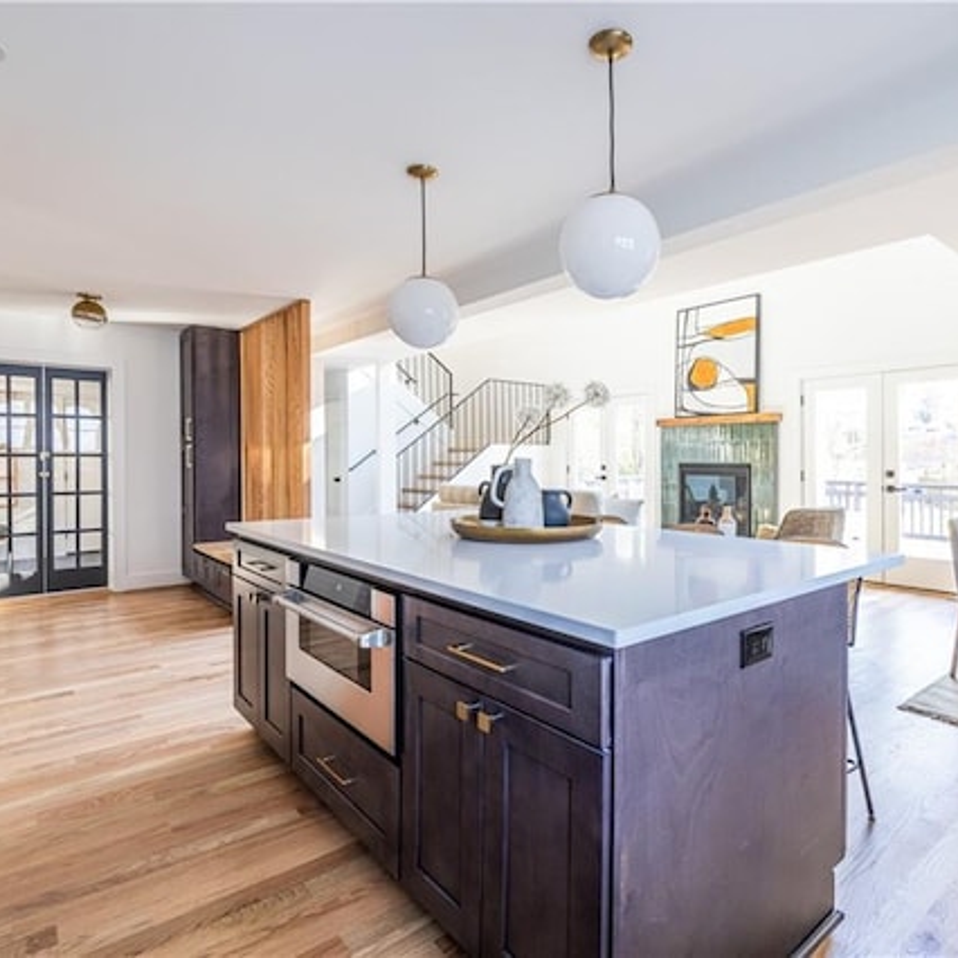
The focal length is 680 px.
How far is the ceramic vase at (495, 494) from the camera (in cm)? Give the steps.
Edge pixels: (499, 465), (486, 521)
Actual size ≈ 19.5 cm
Apparent size = √((499 − 486)² + (521 − 465)²) = 57 px
Distance from the camera = focal length × actual size ÷ apparent size = 680 × 19.5 ÷ 57 = 232.6 cm
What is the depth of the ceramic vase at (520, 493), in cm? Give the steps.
Edge pixels: (516, 457), (541, 529)
Actual size ≈ 24.7 cm
Apparent size = √((541 − 516)² + (529 − 457)²) = 76 px
Distance from the camera = focal length × actual size ÷ apparent size = 680 × 24.7 ÷ 76 = 221.0 cm
